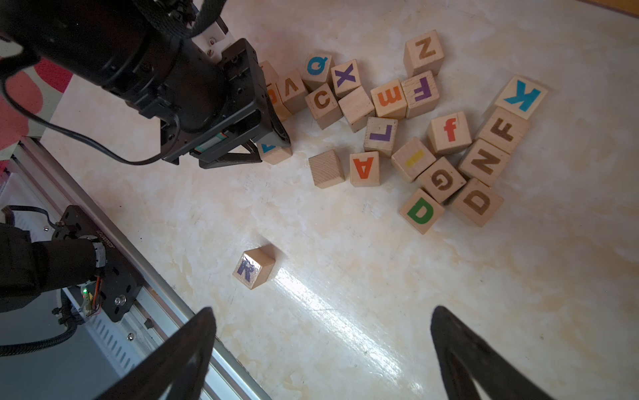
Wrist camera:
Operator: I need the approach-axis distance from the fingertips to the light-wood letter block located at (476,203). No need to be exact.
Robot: About 11 cm.
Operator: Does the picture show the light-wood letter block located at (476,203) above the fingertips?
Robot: Yes.
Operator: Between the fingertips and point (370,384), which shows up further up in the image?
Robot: The fingertips.
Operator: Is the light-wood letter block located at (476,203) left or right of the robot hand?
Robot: Right.
